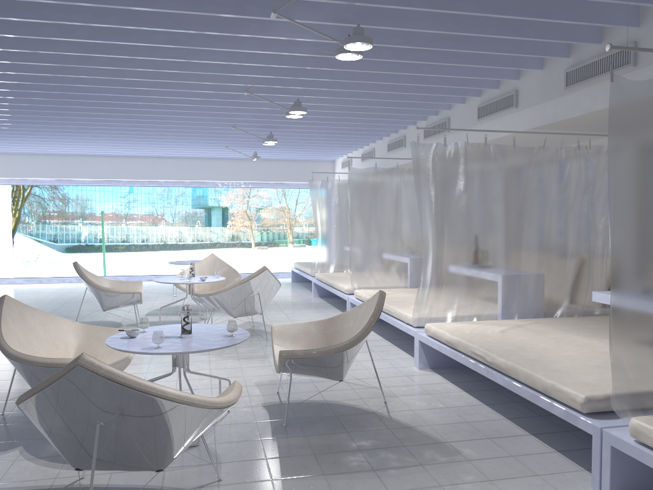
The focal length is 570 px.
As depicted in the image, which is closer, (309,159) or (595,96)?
(595,96)

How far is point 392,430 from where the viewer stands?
328 centimetres

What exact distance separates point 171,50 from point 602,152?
148 inches

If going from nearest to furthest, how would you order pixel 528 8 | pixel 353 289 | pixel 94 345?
pixel 528 8 < pixel 94 345 < pixel 353 289

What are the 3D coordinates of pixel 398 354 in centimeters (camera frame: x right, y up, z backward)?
(65, -100, -515)

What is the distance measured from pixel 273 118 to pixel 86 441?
5333 mm

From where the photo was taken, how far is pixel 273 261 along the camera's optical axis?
13.4 meters

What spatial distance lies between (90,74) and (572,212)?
435cm

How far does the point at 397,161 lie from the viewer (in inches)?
318

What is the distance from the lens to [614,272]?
250 cm

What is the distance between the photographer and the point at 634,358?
8.35 ft

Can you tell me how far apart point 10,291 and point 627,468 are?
989cm

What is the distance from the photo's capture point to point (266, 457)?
2.92 m

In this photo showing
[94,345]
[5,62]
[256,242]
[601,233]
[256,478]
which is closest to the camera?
[256,478]

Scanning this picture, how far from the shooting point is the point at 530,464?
284 cm

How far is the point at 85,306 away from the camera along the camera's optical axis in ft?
26.2

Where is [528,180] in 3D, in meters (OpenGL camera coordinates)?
(1.75, 0.55, -4.87)

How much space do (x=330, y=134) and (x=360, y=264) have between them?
7.54 ft

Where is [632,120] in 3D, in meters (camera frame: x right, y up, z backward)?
(1.33, 0.54, -2.46)

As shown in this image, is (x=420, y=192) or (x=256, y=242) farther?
(x=256, y=242)

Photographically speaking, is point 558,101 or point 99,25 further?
point 558,101

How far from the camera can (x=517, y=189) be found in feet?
15.8

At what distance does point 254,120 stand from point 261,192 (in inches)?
239
